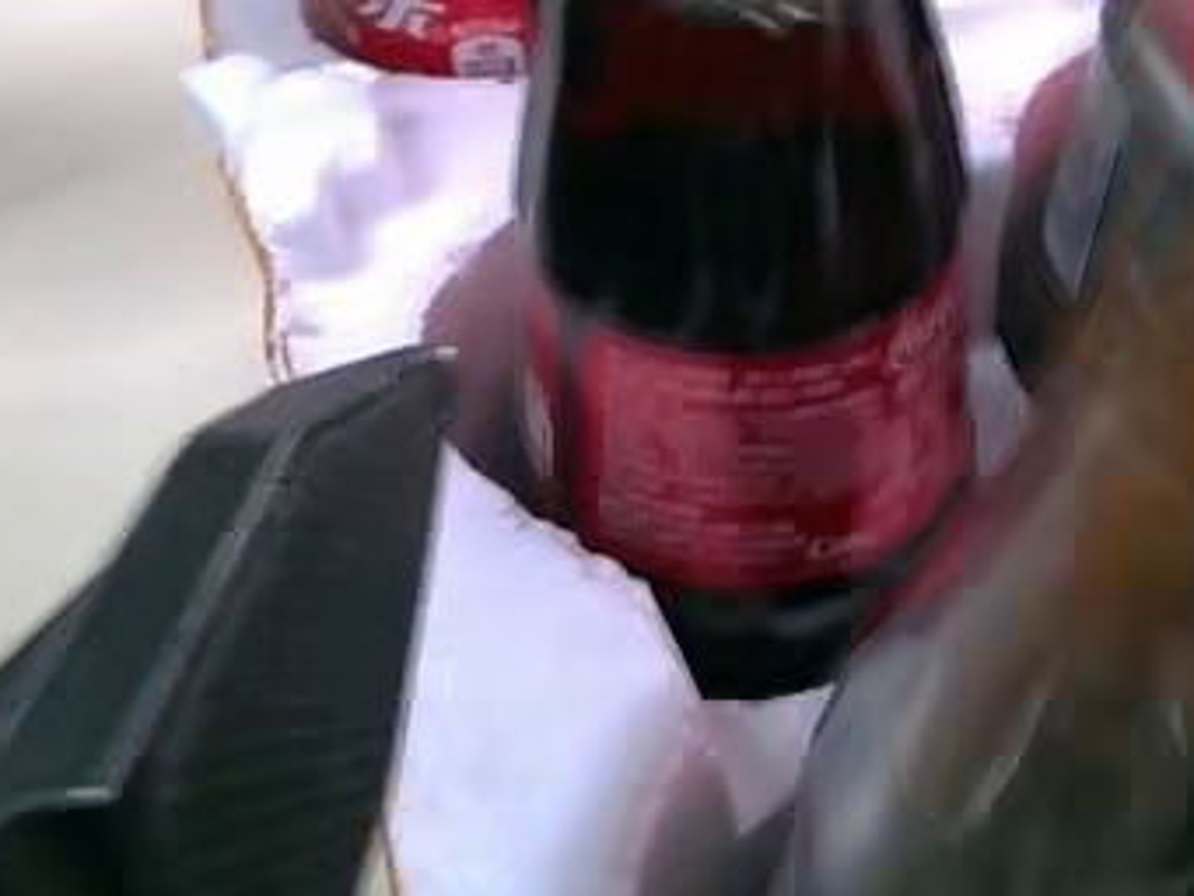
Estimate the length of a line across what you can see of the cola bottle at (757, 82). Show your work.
Real span: about 4.2 cm
Opposite edges: (533, 82), (947, 82)
Span in pixels = 947 - 533 = 414 px
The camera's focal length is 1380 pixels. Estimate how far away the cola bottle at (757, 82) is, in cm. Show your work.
Depth = focal length * real span / span in pixels = 1380 * 4.2 / 414 = 14.0 cm
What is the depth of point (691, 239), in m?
0.133
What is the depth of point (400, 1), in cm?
21.0
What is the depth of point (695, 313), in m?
0.136
